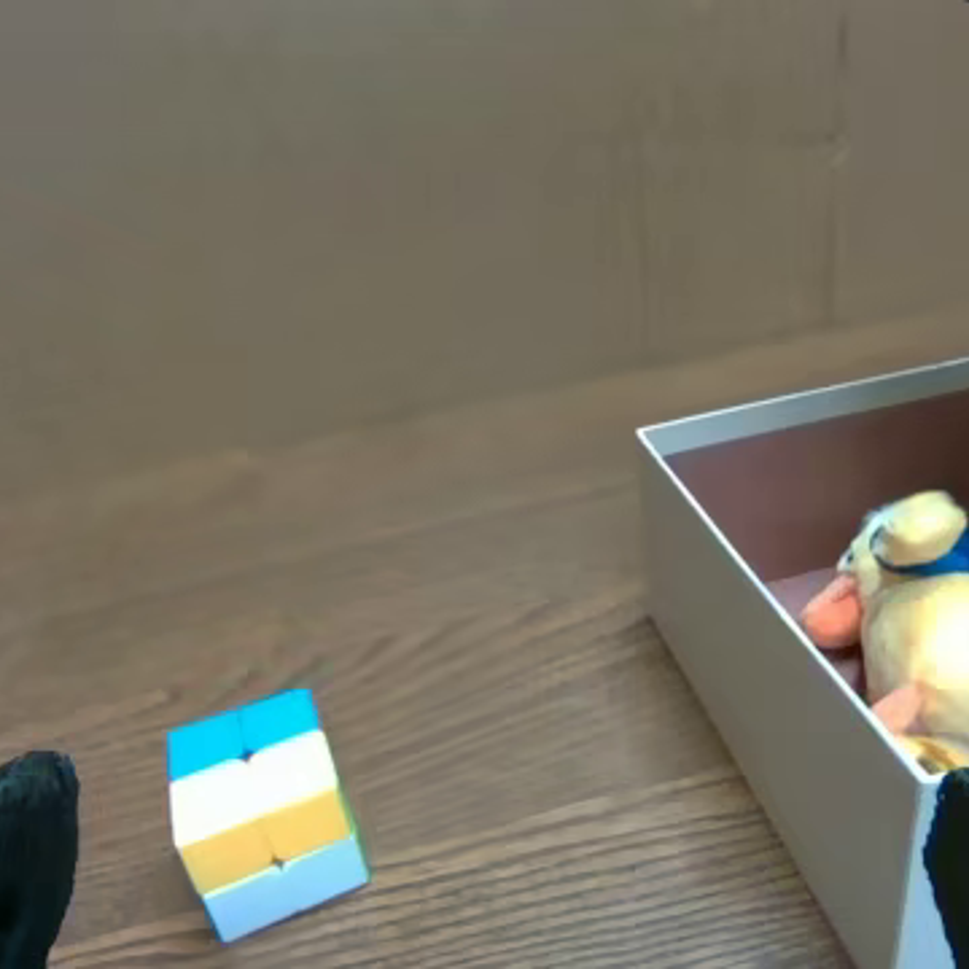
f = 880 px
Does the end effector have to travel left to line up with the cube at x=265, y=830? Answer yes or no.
yes
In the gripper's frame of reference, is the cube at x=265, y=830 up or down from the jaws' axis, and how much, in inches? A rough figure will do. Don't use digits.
five inches down
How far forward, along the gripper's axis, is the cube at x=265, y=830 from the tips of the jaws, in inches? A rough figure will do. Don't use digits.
five inches
